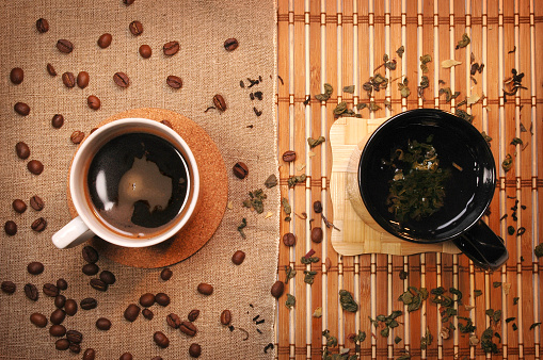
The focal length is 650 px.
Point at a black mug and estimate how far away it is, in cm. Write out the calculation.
Location: (457, 187)
Edge pixels: (386, 121), (504, 262)
Span in the image = √((504 − 386)² + (262 − 121)²) = 184 px
Physical span ≈ 11.4 cm
Distance = focal length × physical span ÷ span in the image = 650 × 11.4 ÷ 184 = 40.3 cm
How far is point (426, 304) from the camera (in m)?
0.468
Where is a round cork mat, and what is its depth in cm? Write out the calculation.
Location: (202, 212)
Edge pixels: (157, 265), (200, 127)
Span in the image = √((200 − 157)² + (265 − 127)²) = 145 px
Physical span ≈ 9.9 cm
Distance = focal length × physical span ÷ span in the image = 650 × 9.9 ÷ 145 = 44.4 cm
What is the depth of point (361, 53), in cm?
46.8
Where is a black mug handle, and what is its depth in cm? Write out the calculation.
Location: (482, 246)
Edge pixels: (463, 233), (504, 262)
Span in the image = √((504 − 463)² + (262 − 233)²) = 50 px
Physical span ≈ 3.0 cm
Distance = focal length × physical span ÷ span in the image = 650 × 3.0 ÷ 50 = 39.0 cm
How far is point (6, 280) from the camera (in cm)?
46.0
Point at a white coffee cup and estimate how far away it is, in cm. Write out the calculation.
Location: (90, 210)
Edge pixels: (57, 246), (182, 140)
Span in the image = √((182 − 57)² + (246 − 140)²) = 164 px
Physical span ≈ 10.1 cm
Distance = focal length × physical span ÷ span in the image = 650 × 10.1 ÷ 164 = 40.0 cm
